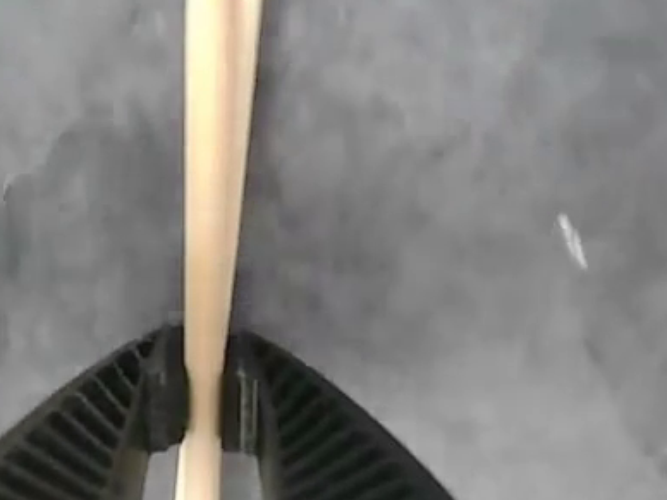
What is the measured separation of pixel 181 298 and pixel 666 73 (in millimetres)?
75

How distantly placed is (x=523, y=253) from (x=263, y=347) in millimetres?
42

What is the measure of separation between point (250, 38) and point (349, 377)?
5.9 cm

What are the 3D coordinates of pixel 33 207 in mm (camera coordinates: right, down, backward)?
(-43, -6, -109)

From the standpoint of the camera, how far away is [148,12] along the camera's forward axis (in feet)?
0.319

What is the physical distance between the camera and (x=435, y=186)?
0.113 metres

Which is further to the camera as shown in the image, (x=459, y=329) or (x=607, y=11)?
(x=459, y=329)

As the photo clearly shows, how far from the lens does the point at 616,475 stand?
0.144 meters

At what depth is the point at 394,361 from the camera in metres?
0.128

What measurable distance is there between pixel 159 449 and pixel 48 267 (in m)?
0.032

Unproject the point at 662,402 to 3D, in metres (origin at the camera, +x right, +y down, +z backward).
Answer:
(0.055, 0.026, -0.137)

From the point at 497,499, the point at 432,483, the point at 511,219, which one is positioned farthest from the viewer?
the point at 497,499

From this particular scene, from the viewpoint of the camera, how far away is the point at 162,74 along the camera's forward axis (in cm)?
10.1

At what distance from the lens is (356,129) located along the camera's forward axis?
0.108 meters

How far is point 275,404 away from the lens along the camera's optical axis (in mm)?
110

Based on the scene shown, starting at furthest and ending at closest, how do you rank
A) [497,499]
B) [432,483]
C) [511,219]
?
[497,499], [511,219], [432,483]

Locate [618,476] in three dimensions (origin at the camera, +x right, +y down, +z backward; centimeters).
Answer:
(5.0, 4.0, -14.4)

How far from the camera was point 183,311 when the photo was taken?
0.389 feet

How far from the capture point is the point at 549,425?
0.451 ft

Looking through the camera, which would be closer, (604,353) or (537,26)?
(537,26)

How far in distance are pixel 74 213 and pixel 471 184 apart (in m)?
0.058

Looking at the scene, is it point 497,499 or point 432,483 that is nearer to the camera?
point 432,483
